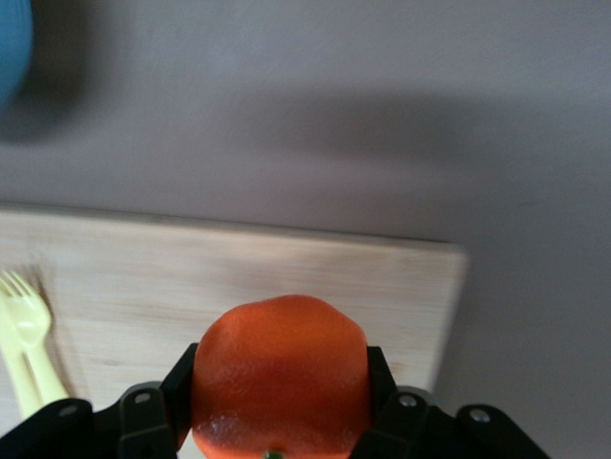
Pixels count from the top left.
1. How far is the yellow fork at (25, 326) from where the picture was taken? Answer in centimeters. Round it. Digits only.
24
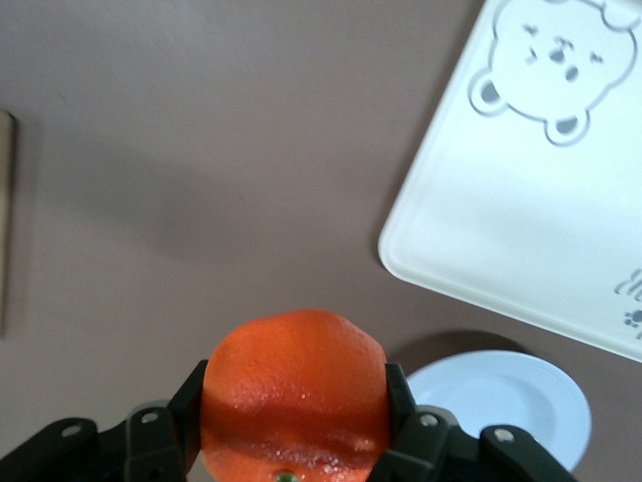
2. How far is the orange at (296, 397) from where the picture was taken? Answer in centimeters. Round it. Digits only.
12
